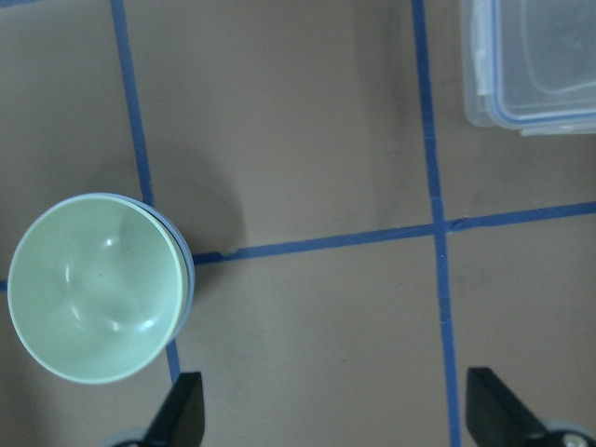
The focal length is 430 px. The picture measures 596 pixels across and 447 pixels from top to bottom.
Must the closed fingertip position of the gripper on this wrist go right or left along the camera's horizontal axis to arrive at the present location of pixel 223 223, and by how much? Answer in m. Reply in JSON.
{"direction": "left", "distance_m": 0.077}

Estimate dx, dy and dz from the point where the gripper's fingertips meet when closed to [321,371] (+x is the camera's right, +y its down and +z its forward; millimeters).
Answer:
(8, 74, 229)

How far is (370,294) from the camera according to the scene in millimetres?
379

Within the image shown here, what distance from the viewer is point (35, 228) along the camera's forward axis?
1.040ft

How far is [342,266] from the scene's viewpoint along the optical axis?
37.6 cm

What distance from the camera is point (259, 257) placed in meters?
0.38

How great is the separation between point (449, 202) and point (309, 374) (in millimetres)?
195

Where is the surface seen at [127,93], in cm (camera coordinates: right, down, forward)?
(-14.3, -11.0, 36.0)

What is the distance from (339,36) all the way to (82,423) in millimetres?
415

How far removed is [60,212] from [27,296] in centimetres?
7.2

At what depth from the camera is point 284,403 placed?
15.52 inches

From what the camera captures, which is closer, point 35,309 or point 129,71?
point 35,309

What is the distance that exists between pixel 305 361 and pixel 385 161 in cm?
19.0

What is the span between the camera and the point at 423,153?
0.36m

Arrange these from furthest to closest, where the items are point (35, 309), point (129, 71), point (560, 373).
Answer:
point (560, 373), point (129, 71), point (35, 309)

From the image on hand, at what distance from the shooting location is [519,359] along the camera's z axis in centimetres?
38.1

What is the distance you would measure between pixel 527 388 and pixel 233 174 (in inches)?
12.66

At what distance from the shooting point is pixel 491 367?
15.10 inches

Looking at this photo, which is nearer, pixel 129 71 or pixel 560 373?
pixel 129 71

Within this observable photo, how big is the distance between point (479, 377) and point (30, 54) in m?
0.40

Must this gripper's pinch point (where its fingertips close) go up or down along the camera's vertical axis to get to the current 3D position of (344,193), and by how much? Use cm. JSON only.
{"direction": "up", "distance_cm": 8.5}

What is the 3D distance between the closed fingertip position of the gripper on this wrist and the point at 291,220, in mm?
220

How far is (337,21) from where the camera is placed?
1.142 feet

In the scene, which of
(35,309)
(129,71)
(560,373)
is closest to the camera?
(35,309)

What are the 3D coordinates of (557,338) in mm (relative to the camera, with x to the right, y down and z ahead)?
(226, 99, 377)

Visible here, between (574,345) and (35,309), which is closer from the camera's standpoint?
(35,309)

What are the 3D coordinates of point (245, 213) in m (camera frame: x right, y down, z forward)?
(-0.046, -0.010, 0.372)
